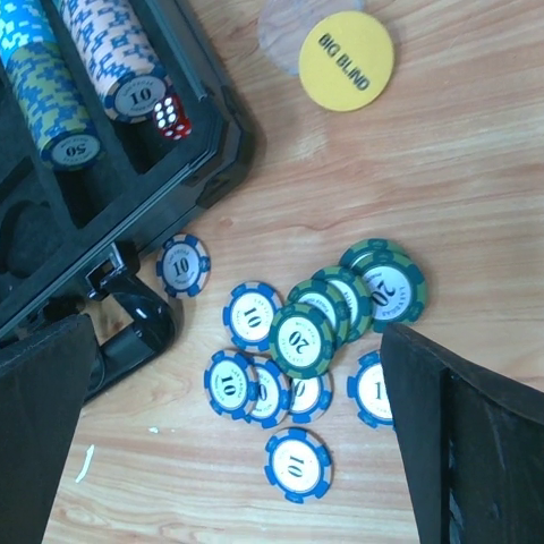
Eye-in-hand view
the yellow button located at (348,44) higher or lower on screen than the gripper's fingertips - Higher.
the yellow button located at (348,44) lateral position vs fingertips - 5cm to the right.
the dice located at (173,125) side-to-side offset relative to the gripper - 4cm to the left.
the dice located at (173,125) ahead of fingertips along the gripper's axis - 14cm.
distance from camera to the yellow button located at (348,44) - 24cm.
